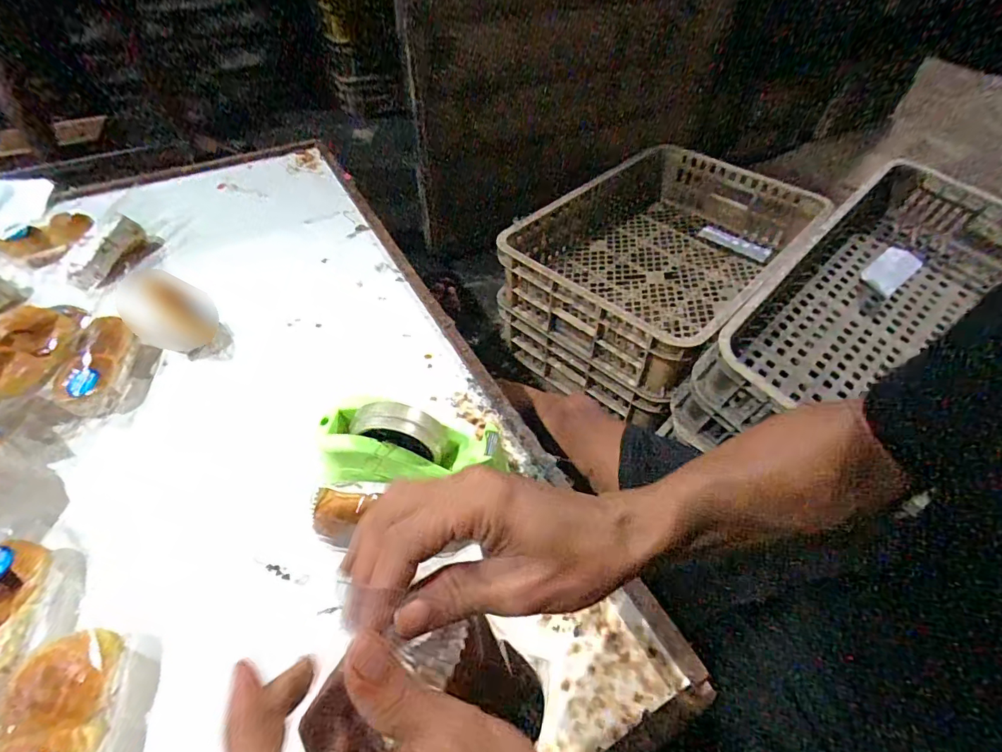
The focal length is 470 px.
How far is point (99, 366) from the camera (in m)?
0.590
